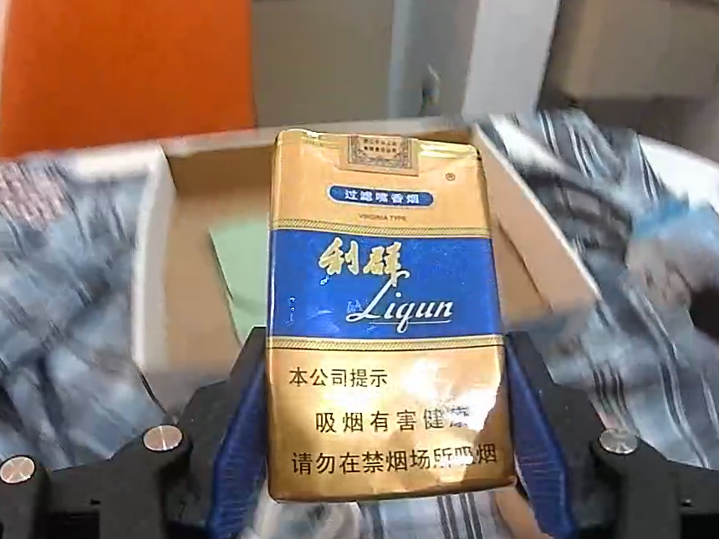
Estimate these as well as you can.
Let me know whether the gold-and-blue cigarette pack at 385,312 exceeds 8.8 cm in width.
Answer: no
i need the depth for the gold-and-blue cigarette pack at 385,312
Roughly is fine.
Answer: 11 cm
